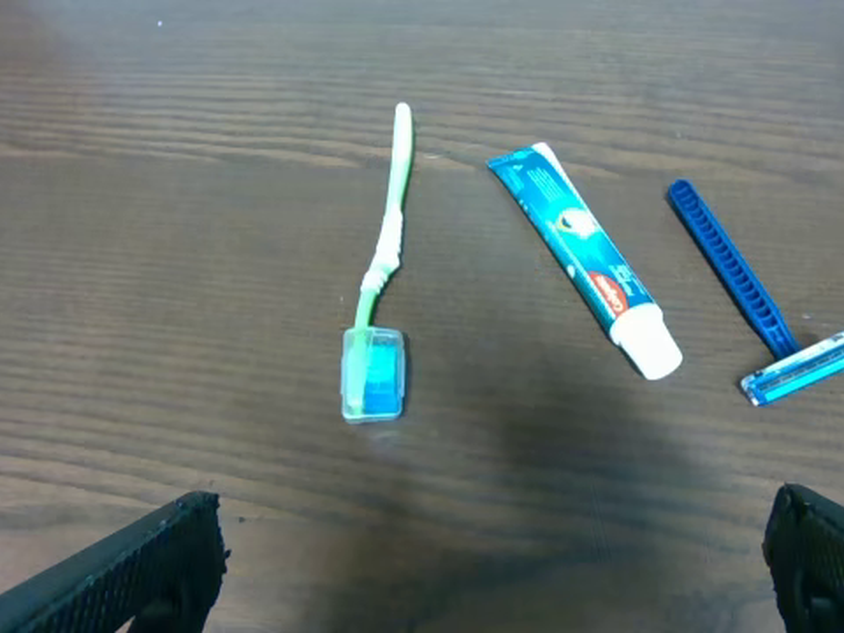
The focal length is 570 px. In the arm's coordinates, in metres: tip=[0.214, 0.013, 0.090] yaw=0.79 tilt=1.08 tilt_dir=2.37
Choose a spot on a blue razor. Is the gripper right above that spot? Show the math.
Blue razor: pixel (807, 366)
Where the gripper would land: (479, 616)
Offset right in the picture ~ 0.123 m
Offset up in the picture ~ 0.083 m
Picture right, in the arm's axes = (cos(yaw), sin(yaw)) = (cos(0.79), sin(0.79)) = (0.704, 0.710)
Picture up, in the arm's axes = (-sin(yaw), cos(yaw)) = (-0.710, 0.704)
Move = offset right * picture right + offset up * picture up = 0.123 * (0.704, 0.710) + 0.083 * (-0.710, 0.704) = (0.028, 0.146) m
New position = tip + move = (0.214, 0.013) + (0.028, 0.146) = (0.242, 0.159) m
Distance to move = sqrt(0.028**2 + 0.146**2) = 0.149 m
Lined up (within 0.02 m)? 0.149 >= 0.02, so no
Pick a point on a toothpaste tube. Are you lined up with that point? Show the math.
Toothpaste tube: pixel (625, 308)
Where the gripper would land: (479, 616)
Offset right in the picture ~ 0.056 m
Offset up in the picture ~ 0.104 m
Picture right, in the arm's axes = (cos(yaw), sin(yaw)) = (cos(0.79), sin(0.79)) = (0.704, 0.710)
Picture up, in the arm's axes = (-sin(yaw), cos(yaw)) = (-0.710, 0.704)
Move = offset right * picture right + offset up * picture up = 0.056 * (0.704, 0.710) + 0.104 * (-0.710, 0.704) = (-0.034, 0.113) m
New position = tip + move = (0.214, 0.013) + (-0.034, 0.113) = (0.180, 0.126) m
Distance to move = sqrt((-0.034)**2 + 0.113**2) = 0.118 m
Lined up (within 0.02 m)? 0.118 >= 0.02, so no
